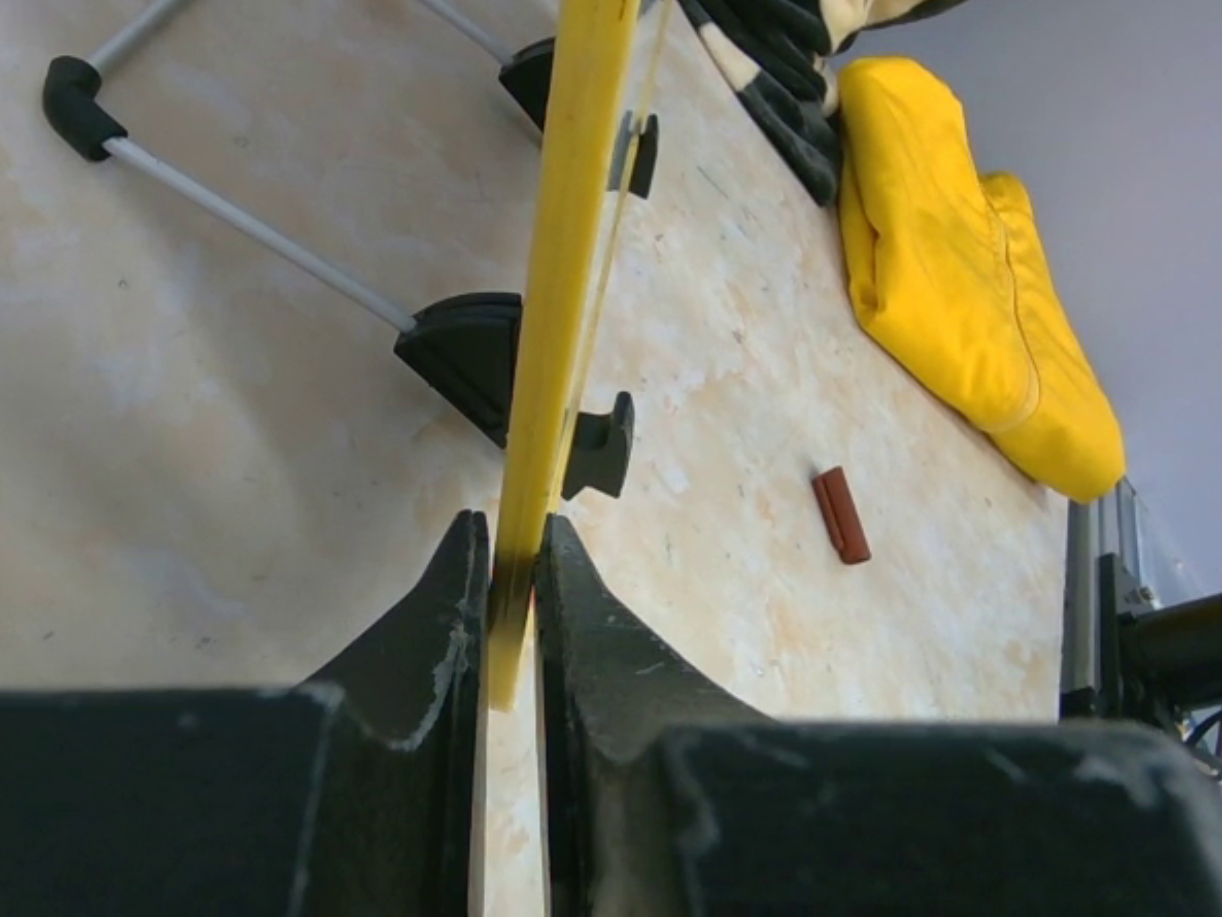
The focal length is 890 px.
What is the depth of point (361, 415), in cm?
22.7
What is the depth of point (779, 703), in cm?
29.7
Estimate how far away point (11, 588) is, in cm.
15.5
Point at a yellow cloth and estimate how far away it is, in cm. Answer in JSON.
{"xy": [957, 303], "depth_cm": 52.8}
